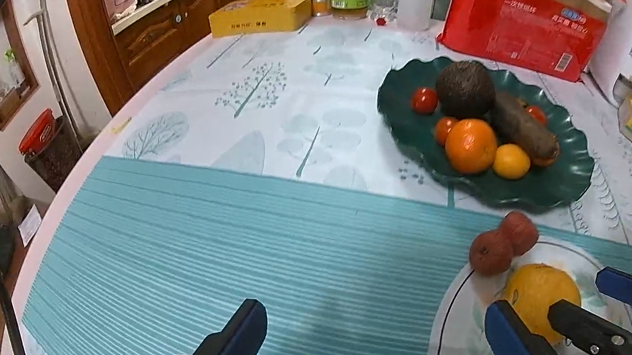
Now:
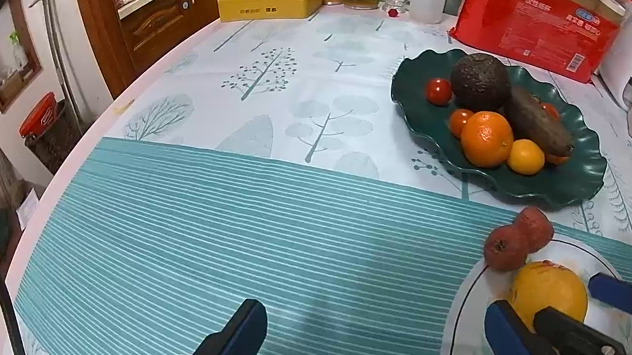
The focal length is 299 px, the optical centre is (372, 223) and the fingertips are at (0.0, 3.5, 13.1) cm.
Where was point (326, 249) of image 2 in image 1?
[317, 260]
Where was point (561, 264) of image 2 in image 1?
[550, 265]
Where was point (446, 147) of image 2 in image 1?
[432, 157]
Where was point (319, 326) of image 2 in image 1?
[313, 332]
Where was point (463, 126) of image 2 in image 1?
[447, 134]
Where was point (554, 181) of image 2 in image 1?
[541, 184]
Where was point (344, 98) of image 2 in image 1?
[332, 112]
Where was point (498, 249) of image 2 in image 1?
[482, 254]
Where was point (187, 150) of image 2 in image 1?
[184, 168]
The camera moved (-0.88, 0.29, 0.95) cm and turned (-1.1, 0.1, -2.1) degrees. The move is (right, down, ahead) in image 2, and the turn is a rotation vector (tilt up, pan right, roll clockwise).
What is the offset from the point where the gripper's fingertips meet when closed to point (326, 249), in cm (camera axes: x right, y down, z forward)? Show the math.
Match in image 1: (317, 260)
Lens distortion: small
With the camera's turn undone = (317, 260) rotated by (1.1, -0.1, 2.1) degrees = (315, 252)
Disparity in x = 315 - 326 = -11 px
Pixels from centre = 315 - 372 = -57 px
Depth = (focal length * move right - pixels from centre * move ahead) / disparity = (299 * (-0.88) - (-57) * 0.95) / (-11) = (-263.12 - (-54.15)) / (-11) = -208.97 / (-11) = 19.0 cm
Right of the camera = (x - centre x) * depth / focal length = (326 - 372) * 19.0 / 299 = -2.9 cm
Down from the camera = (y - centre y) * depth / focal length = (249 - 223) * 19.0 / 299 = 1.7 cm
From the fingertips = (right, down, depth) - fingertips = (-2.9, 1.7, 19.0) - (0.0, 3.5, 13.1) = (-2.9, -1.8, 5.9) cm
Between the fingers? no
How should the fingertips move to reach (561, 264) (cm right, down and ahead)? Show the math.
Match in image 1: (550, 265)
Lens distortion: too large to triangulate
Depth by eye ≈ 20.1 cm
Right of the camera ≈ 14.9 cm
Down from the camera ≈ 3.2 cm
From the fingertips = (right, down, depth) - fingertips = (14.9, 3.2, 20.1) - (0.0, 3.5, 13.1) = (14.9, -0.3, 7.0) cm
Between the fingers? no
